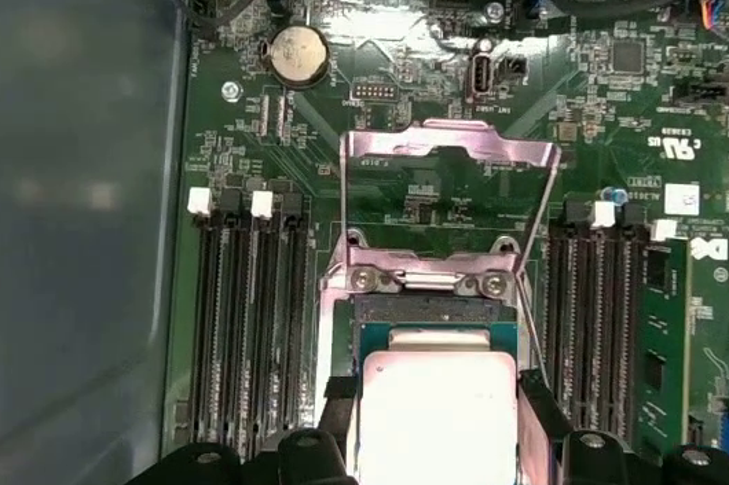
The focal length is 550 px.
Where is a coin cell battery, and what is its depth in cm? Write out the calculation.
Pixel: (296, 52)
Edges: (276, 32), (323, 79)
Size in the image = sqrt((323 - 276)^2 + (79 - 32)^2) = 66 px
True size: about 2.3 cm
Depth = focal length * true size / size in the image = 550 * 2.3 / 66 = 19.2 cm
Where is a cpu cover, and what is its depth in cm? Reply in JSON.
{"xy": [450, 133], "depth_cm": 14.4}
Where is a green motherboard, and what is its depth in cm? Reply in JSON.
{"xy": [629, 113], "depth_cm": 20.5}
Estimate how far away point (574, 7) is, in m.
0.192
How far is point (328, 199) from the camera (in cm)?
19.7
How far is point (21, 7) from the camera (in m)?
0.109
